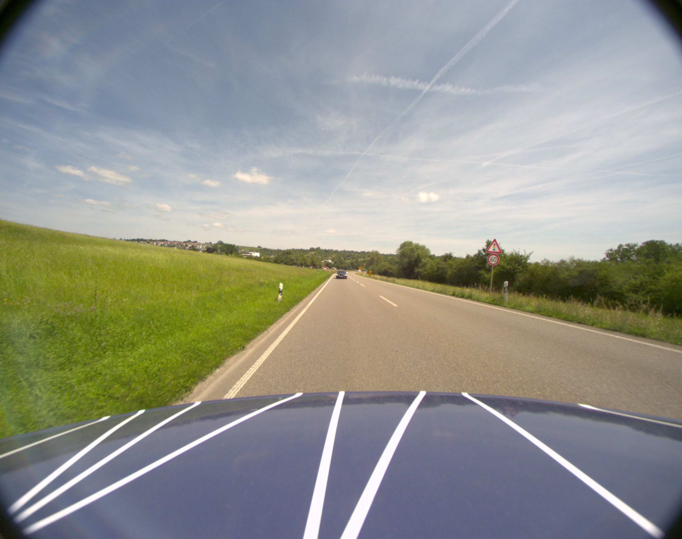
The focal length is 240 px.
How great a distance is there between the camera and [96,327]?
5.03 metres

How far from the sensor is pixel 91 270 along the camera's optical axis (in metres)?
9.25

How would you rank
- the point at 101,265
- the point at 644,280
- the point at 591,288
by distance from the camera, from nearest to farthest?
1. the point at 101,265
2. the point at 644,280
3. the point at 591,288

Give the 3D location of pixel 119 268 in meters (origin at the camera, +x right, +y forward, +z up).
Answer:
(-9.55, 10.24, 0.18)

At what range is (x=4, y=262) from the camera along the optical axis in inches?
277

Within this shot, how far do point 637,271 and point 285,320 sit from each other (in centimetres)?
4011

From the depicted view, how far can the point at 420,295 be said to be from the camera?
1478 cm

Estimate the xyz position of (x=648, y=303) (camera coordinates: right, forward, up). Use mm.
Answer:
(30298, 23733, -3124)

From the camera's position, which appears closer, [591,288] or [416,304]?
[416,304]

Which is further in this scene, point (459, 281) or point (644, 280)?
point (459, 281)

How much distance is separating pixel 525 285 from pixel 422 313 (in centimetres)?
4115

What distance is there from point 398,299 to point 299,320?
6.53 m

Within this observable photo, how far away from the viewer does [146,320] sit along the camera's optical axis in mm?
5929

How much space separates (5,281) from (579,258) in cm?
4982

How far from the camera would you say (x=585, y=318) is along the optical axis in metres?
6.25

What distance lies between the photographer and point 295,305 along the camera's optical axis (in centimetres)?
1031

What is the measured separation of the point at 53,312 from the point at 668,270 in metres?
45.3

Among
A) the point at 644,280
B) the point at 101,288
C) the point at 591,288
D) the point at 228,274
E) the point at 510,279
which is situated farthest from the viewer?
the point at 510,279

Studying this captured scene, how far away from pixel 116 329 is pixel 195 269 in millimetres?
11554

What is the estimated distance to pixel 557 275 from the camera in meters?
34.8

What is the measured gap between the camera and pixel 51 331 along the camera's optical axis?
4.21 meters

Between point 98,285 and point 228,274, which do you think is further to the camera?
point 228,274

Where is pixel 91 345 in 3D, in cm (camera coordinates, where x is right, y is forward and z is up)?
(-431, 412, -126)
